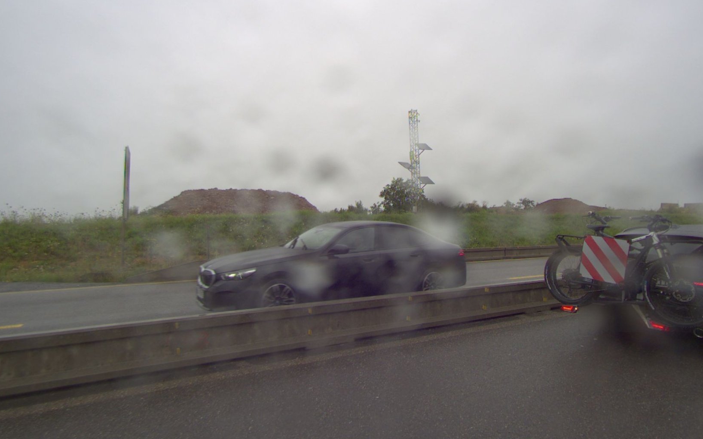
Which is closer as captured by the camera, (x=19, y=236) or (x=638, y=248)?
(x=638, y=248)

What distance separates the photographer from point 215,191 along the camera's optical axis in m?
32.7

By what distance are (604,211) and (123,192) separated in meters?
12.5

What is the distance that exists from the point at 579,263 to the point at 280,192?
3165cm

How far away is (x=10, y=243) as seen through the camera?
15.9 metres

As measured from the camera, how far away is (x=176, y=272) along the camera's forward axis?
36.5 feet

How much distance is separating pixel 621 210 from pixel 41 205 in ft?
75.9

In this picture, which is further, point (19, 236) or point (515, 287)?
point (19, 236)

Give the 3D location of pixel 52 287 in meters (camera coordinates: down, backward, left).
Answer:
(1.45, -9.36, 6.70)

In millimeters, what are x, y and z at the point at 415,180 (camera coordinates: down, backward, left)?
(-3697, -41325, -6195)

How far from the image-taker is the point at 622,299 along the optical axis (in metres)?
4.56

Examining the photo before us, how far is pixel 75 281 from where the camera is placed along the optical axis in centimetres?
1031

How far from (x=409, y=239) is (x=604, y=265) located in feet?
12.7

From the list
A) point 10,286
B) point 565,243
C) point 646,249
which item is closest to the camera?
point 646,249

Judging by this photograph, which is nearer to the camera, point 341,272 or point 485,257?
point 485,257

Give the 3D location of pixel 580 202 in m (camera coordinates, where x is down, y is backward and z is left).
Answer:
(-0.20, -4.96, -2.65)

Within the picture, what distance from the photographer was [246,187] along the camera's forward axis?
35.0 m

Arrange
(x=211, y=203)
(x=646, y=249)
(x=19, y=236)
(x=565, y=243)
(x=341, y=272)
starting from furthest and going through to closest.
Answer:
(x=211, y=203) > (x=19, y=236) > (x=341, y=272) > (x=565, y=243) > (x=646, y=249)

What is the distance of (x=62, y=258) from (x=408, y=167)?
3042 cm

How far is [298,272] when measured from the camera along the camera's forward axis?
6.82m

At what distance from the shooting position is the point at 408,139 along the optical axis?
41.2 meters

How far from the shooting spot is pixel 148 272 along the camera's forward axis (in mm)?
10786

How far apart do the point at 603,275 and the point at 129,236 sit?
1800 centimetres
